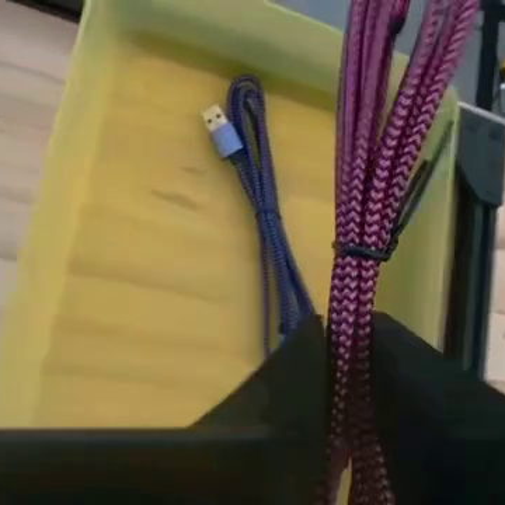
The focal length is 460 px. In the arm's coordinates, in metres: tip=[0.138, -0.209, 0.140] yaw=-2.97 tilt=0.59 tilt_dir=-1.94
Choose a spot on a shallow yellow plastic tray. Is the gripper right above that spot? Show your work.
Shallow yellow plastic tray: at (128, 211)
Spot straight below the gripper: (231, 324)
Offset right in the picture ≈ -0.057 m
Offset up in the picture ≈ 0.061 m
Picture right, in the arm's axes = (cos(yaw), sin(yaw)) = (cos(-2.97), sin(-2.97)) = (-0.985, -0.171)
Picture up, in the arm's axes = (-sin(yaw), cos(yaw)) = (0.171, -0.985)
Move = offset right × picture right + offset up × picture up = -0.057 × (-0.985, -0.171) + 0.061 × (0.171, -0.985) = (0.067, -0.050) m
New position = tip + move = (0.138, -0.209) + (0.067, -0.050) = (0.205, -0.259) m
Length of the move = √(0.067² + (-0.050)²) = 0.084 m
Lined up (within 0.02 m)? 0.084 ≥ 0.02, so no
